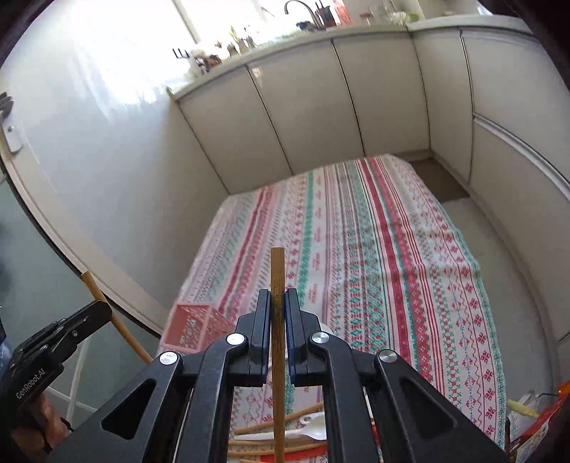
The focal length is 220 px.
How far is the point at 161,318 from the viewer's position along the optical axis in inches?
19.90

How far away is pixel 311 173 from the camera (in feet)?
2.096

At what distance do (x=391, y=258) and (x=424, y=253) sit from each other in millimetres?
64

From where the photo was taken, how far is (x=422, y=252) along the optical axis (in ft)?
1.063

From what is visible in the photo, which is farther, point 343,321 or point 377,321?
point 343,321

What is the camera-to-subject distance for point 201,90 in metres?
0.835

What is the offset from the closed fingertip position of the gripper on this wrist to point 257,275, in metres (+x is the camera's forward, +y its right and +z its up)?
(0.309, -0.044, -0.034)

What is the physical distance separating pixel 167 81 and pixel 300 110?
71.8cm

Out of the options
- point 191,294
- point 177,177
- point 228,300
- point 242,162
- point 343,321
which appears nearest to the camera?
point 343,321

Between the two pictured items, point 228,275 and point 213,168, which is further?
point 213,168

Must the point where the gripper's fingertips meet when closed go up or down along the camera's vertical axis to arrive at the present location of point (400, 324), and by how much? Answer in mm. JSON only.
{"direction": "down", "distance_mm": 83}

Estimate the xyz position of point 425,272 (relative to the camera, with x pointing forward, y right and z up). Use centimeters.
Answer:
(28.9, 23.5, -5.1)

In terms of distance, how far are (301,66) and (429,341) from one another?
1.049m

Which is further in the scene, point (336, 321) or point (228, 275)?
point (228, 275)

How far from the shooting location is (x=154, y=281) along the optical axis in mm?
649

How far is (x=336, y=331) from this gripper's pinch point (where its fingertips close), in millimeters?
209

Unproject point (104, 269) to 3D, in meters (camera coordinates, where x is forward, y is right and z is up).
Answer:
(0.375, -0.389, -0.065)

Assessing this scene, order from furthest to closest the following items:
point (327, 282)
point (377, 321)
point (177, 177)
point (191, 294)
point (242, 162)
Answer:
point (242, 162) → point (177, 177) → point (191, 294) → point (327, 282) → point (377, 321)

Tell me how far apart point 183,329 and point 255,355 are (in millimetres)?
285

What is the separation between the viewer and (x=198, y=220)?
3.153ft

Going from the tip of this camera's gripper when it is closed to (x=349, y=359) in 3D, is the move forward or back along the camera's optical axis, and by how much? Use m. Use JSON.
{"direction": "back", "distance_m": 0.064}

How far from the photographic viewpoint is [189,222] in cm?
89.3

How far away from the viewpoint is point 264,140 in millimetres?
1024

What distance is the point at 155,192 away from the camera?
72.5cm

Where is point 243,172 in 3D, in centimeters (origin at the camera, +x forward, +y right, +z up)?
(117.1, -19.2, 37.7)

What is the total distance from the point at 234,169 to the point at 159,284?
755mm

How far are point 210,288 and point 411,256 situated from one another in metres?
0.408
